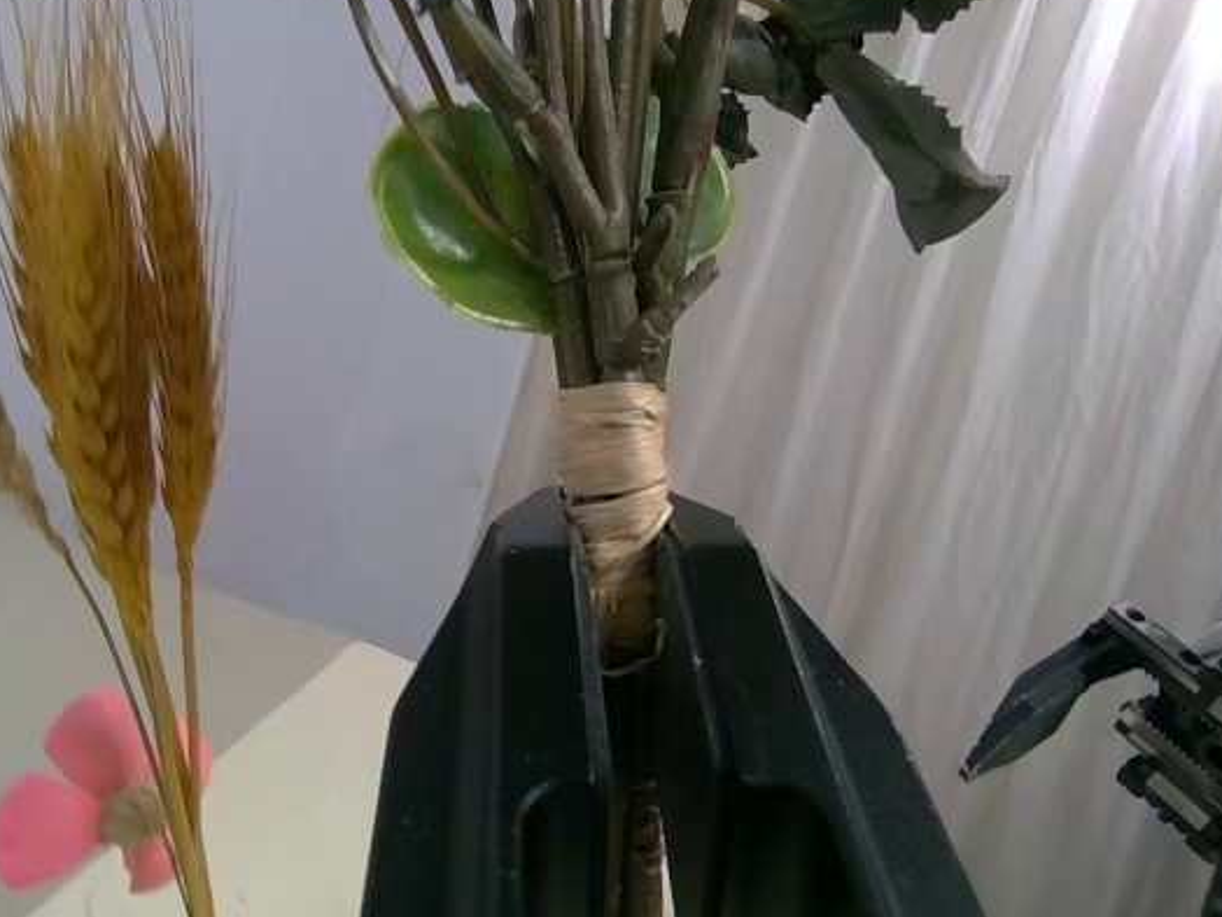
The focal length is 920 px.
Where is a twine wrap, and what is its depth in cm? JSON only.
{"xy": [612, 425], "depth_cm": 8.8}
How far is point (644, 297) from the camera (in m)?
0.09
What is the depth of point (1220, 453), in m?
1.11
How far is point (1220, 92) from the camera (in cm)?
105.5
